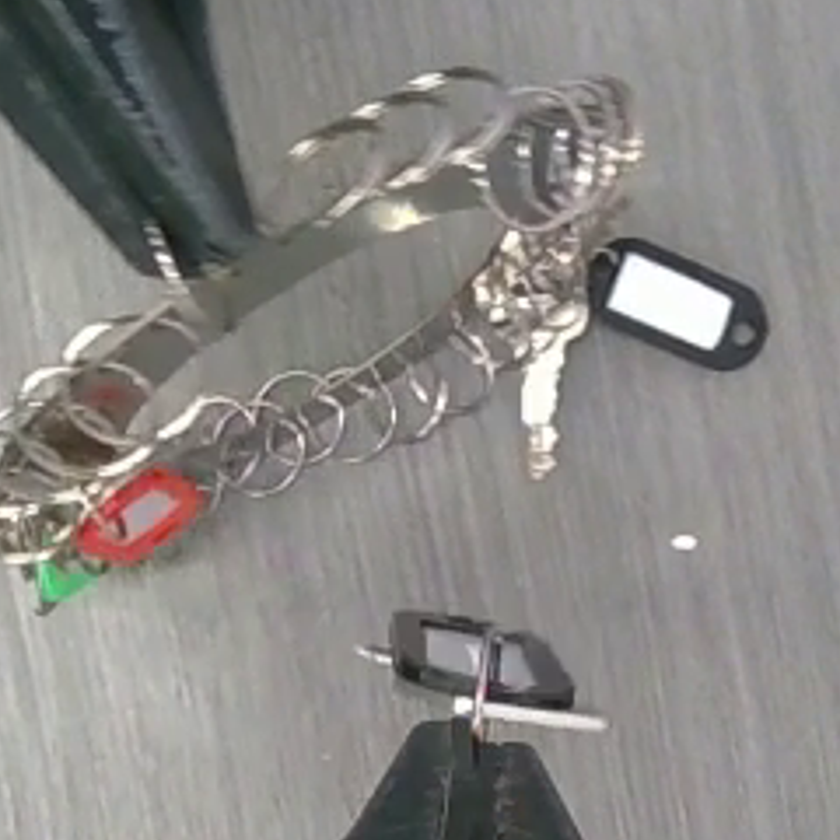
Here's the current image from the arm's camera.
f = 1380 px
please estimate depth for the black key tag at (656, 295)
334 mm
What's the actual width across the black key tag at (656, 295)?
21 mm
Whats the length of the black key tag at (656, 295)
46 mm
